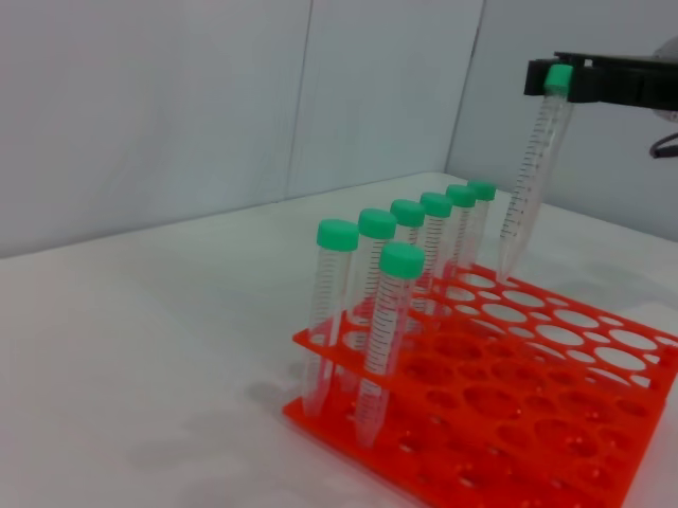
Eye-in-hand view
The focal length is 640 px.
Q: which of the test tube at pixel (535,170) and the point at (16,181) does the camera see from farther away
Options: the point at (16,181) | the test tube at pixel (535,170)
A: the point at (16,181)
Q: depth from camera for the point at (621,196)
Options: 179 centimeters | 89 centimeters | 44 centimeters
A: 89 centimeters
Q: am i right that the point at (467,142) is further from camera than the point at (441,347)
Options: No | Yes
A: Yes
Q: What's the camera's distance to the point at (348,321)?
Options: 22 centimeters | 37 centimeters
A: 37 centimeters
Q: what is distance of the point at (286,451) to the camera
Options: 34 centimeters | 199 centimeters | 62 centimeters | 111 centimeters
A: 34 centimeters
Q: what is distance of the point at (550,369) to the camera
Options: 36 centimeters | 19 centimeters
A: 36 centimeters
